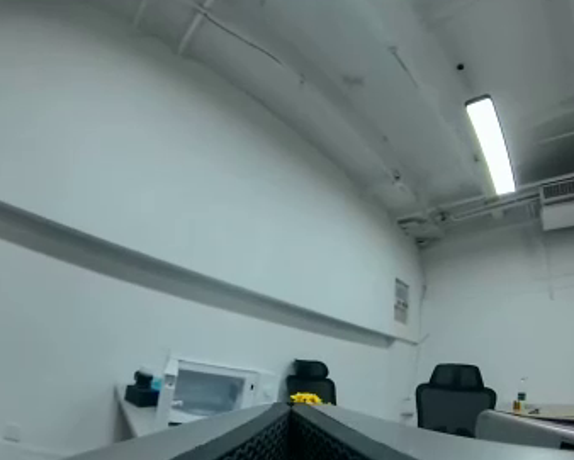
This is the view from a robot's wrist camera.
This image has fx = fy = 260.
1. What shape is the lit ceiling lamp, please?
A long, narrow rectangle
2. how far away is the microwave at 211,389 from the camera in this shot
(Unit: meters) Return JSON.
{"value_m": 0.99}
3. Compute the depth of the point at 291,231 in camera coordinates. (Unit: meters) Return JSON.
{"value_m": 2.06}
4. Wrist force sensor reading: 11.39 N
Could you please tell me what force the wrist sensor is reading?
The wrist force sensor is reading 11.39 N.
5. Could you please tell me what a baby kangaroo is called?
A joey
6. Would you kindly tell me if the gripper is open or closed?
The gripper appears to be closed, as the two parts at the bottom edge meet in the middle.
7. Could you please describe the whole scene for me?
This is an indoor room with plain pale walls and exposed pipes along the ceiling, seen from a low, tilted angle. Office chairs and desks stand in the background, along with a white appliance and a few small items. Dark and grey parts jut up at the bottom edge, close to the camera, with something bright yellow just above them.
